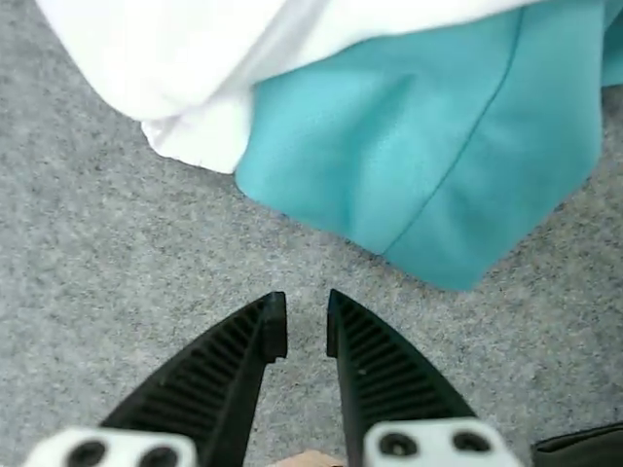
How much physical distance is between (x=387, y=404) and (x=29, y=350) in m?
0.170

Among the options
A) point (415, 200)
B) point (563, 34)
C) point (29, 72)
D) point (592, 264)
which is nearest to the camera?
point (563, 34)

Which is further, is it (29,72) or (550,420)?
(550,420)

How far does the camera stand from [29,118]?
0.509 ft

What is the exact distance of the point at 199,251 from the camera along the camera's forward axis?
17.2cm

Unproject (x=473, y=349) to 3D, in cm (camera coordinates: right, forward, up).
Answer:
(7.2, 18.7, -5.0)

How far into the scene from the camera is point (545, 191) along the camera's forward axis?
0.114 metres

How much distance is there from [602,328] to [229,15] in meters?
0.187

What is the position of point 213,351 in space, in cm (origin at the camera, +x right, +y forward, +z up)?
(-2.0, 10.1, -2.8)

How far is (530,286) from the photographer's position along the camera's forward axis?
0.176 m

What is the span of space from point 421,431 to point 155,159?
12.7 cm

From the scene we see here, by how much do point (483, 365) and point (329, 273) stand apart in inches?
3.11

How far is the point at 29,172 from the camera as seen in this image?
162mm

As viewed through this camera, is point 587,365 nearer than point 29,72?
No

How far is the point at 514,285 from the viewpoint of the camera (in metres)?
0.176

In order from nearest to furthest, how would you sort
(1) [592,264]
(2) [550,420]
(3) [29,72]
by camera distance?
(3) [29,72] < (1) [592,264] < (2) [550,420]

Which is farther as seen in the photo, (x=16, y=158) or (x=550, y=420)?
(x=550, y=420)

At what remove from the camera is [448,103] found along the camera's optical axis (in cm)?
10.7

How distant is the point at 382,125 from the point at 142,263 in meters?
0.109

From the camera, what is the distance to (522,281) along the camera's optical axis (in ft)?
0.574

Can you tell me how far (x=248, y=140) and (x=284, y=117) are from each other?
0.042 feet

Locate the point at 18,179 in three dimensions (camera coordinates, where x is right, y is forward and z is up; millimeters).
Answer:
(-104, 163, 18)

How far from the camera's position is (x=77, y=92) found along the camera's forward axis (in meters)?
0.152
